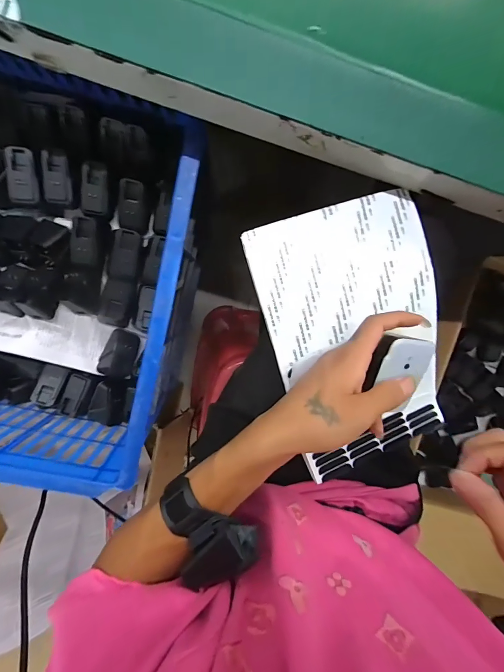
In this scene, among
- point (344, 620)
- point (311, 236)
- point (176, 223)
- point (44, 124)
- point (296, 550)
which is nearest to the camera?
point (344, 620)

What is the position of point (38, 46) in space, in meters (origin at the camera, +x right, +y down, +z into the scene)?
(-0.173, -0.234, 0.273)

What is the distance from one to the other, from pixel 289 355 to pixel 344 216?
0.14m

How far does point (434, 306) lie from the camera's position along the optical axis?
0.33 metres

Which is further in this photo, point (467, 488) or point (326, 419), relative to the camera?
point (467, 488)

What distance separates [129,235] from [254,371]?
24.6 centimetres

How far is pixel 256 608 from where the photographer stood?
0.858 feet

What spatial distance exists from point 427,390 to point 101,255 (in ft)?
1.43

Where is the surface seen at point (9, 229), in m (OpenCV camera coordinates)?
(-0.308, -0.135, 0.429)

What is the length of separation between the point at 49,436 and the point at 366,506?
412mm

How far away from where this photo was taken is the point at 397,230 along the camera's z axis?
1.056 ft

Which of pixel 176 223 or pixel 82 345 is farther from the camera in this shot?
pixel 82 345

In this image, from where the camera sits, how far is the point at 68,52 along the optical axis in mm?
282

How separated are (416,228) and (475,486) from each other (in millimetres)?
230

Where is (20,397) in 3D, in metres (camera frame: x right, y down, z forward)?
(-0.351, 0.092, 0.513)

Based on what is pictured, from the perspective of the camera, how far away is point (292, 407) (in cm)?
26.3

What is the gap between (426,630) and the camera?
0.825 feet

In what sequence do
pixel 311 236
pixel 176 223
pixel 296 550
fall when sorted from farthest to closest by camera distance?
pixel 176 223, pixel 311 236, pixel 296 550

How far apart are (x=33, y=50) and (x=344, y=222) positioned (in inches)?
11.66

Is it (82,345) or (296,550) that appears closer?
(296,550)

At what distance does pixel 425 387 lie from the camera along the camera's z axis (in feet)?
1.25

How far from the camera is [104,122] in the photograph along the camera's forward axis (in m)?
0.42

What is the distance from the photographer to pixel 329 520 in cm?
34.2
